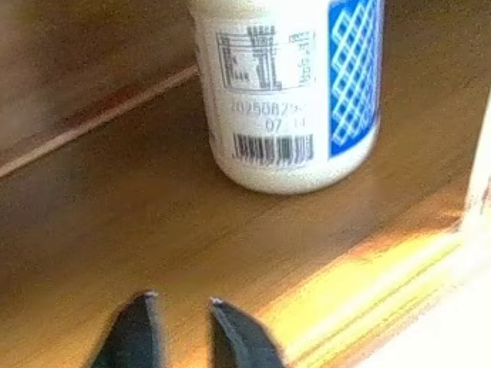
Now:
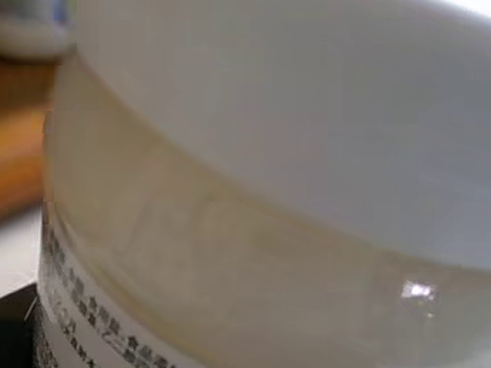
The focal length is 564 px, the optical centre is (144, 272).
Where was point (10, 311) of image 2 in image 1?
on the gripper
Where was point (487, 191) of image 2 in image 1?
out of view
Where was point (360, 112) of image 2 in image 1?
out of view
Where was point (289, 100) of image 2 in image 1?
out of view
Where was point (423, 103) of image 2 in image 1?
out of view
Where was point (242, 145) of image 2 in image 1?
out of view
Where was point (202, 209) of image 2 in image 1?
out of view
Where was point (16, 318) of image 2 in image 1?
on the gripper
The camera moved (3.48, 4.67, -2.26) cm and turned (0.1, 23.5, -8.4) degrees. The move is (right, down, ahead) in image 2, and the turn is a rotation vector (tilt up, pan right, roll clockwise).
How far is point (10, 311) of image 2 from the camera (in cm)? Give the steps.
Same point in image 1: it moves with the camera, so can't triangulate
Estimated depth ≈ 8.4 cm
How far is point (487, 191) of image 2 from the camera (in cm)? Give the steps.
Same point in image 1: out of view, so can't triangulate
Estimated depth ≈ 4.7 cm
